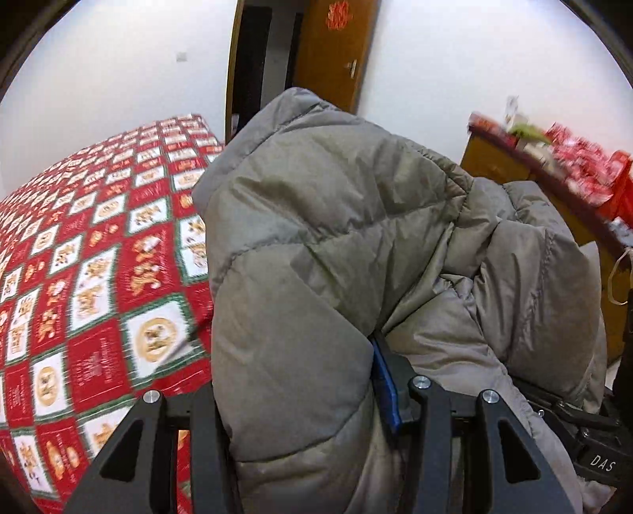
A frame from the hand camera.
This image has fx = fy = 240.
Input: the surface at (186,155) further from lens than the surface at (356,470)
Reply YES or NO.
Output: YES
Input: the surface at (216,107) further from lens than the surface at (286,313)
Reply YES or NO.
Output: YES
Input: the surface at (320,433) further from lens than the surface at (155,382)
Reply YES or NO.
Output: NO
